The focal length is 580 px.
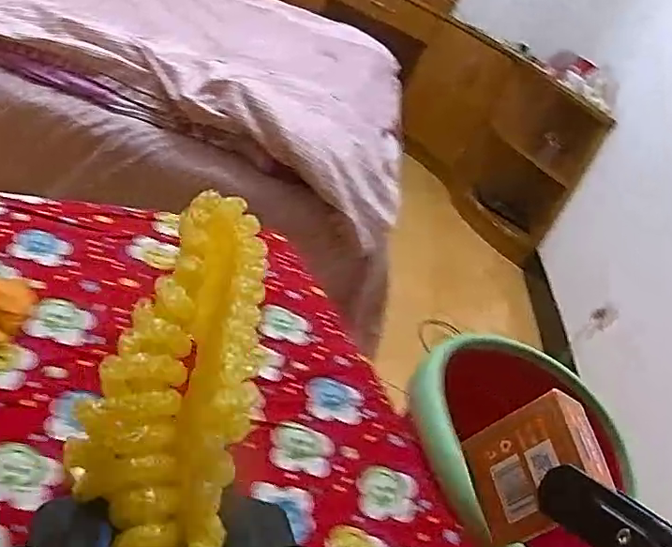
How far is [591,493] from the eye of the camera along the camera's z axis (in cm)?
17.2

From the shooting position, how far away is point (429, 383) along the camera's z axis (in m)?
0.404

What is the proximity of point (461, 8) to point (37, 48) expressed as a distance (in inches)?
115.07

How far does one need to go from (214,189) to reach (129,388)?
802 mm

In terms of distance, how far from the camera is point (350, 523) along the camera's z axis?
298mm

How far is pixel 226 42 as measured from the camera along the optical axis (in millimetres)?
1268

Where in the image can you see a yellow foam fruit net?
(181, 399)

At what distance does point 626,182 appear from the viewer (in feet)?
6.528

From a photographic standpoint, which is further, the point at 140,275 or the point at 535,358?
the point at 535,358

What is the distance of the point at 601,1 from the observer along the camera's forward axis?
2810 millimetres

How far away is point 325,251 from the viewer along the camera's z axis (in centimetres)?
88.5

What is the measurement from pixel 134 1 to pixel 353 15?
1.852 meters

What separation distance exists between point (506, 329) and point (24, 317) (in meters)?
1.917

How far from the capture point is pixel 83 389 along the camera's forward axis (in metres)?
0.282

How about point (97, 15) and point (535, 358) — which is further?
point (97, 15)

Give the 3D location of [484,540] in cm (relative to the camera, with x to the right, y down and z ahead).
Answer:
(10.1, 16.0, 32.5)

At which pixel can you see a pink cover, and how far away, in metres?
[36, 5], 0.915 metres

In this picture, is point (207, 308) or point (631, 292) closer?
point (207, 308)

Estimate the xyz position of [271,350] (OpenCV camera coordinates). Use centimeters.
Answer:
(-4.3, 5.1, 38.4)
